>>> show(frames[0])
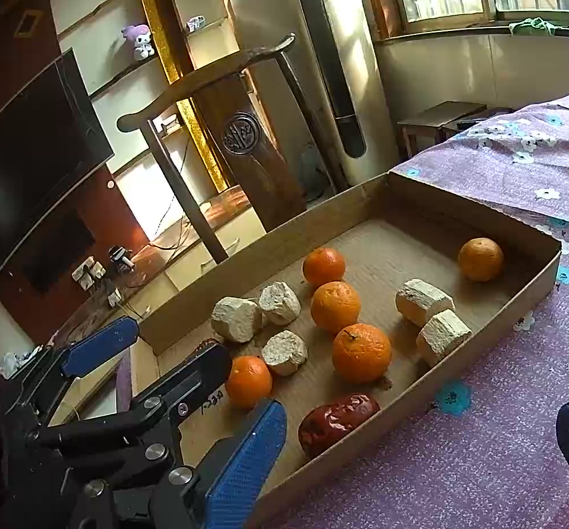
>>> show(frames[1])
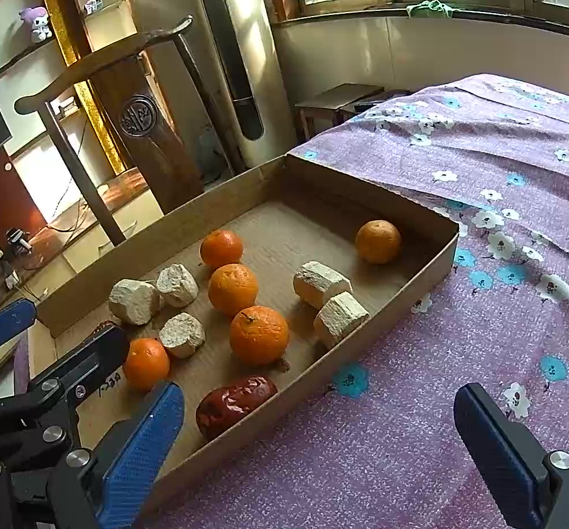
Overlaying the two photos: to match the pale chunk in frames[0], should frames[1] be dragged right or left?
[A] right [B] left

A

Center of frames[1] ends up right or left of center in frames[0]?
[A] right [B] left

A

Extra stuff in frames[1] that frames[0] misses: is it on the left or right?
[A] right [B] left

A

